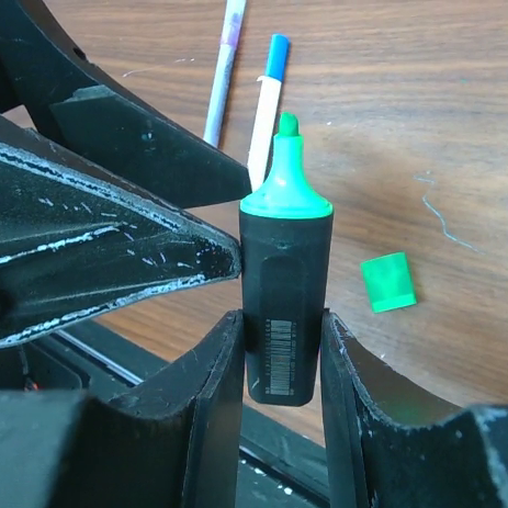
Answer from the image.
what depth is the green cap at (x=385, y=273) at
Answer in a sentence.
The distance from the camera to the green cap at (x=385, y=273) comes out to 24.6 cm.
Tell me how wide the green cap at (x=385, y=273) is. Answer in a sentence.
A grasp on the green cap at (x=385, y=273) requires a jaw opening of about 2.5 cm.
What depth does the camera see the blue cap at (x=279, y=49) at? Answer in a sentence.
The estimated depth of the blue cap at (x=279, y=49) from the camera is 29.3 cm.
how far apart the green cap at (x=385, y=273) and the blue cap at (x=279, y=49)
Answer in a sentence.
The green cap at (x=385, y=273) and the blue cap at (x=279, y=49) are 17.1 cm apart.
